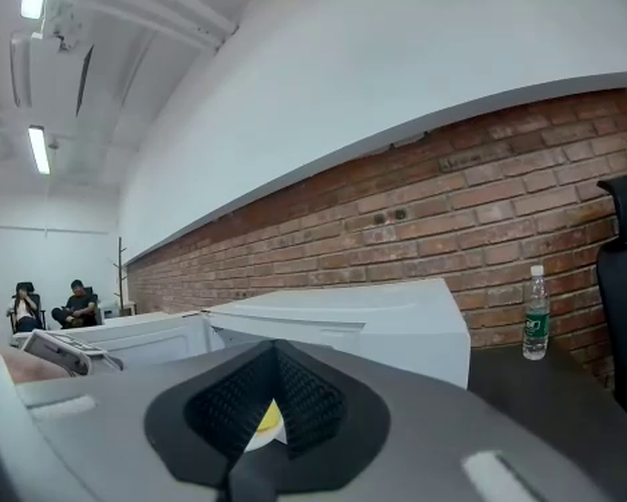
Operator: If I'm looking through this camera, how far away is the spot at pixel (280, 333), in centimetres? Return JSON.
Robot: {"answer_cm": 27.5}
Operator: Looking at this photo, what's the depth of the microwave at (344, 320), in centimetres? Return JSON.
Robot: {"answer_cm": 23.0}
Operator: So how far away from us is the spot at pixel (324, 342) in this picture, in centimetres? Return JSON.
Robot: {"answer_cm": 23.8}
Operator: Which is the far one, the spot at pixel (310, 208) or the spot at pixel (116, 177)? Return JSON.
Robot: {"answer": "spot at pixel (116, 177)"}
Operator: How far does the camera sit from the spot at pixel (191, 115), in centimetres? Return JSON.
Robot: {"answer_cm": 115.3}
Operator: From where this photo was taken, how far away is the spot at pixel (155, 159), in centimetres? Return JSON.
Robot: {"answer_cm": 157.0}
